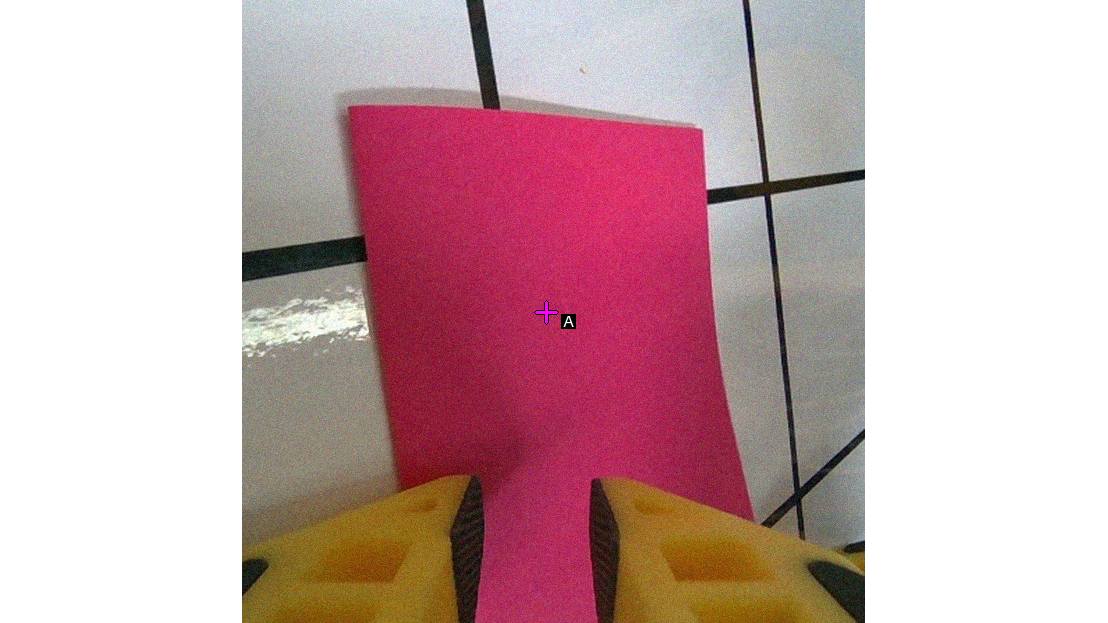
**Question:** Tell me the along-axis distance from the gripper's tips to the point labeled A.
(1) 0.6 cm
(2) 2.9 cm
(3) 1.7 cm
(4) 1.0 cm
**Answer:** (2) 2.9 cm

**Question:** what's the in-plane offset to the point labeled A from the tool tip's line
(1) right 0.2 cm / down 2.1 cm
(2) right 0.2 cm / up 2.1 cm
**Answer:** (2) right 0.2 cm / up 2.1 cm

